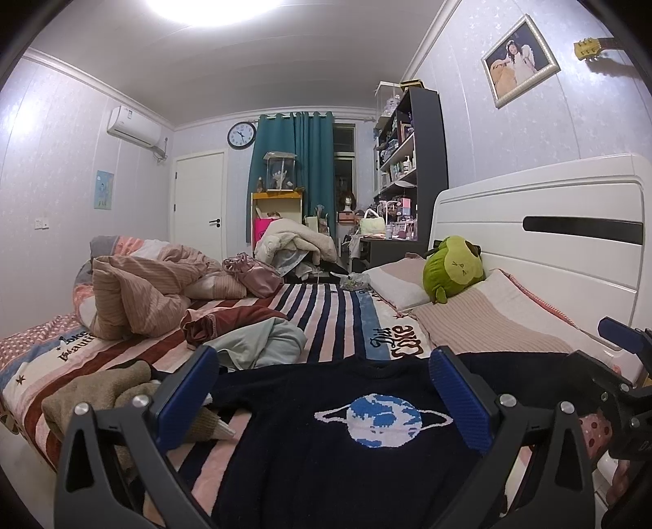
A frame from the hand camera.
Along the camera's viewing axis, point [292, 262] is 204 cm out.
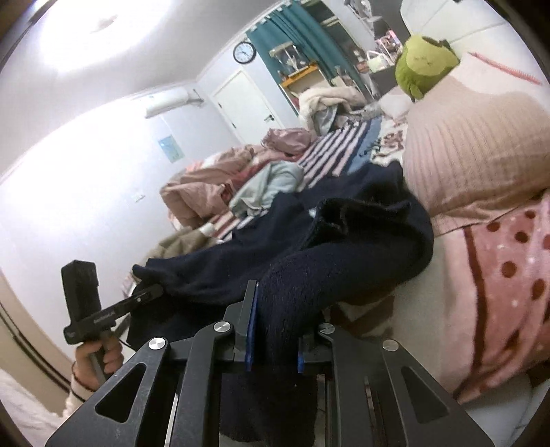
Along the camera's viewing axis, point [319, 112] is 170 cm out.
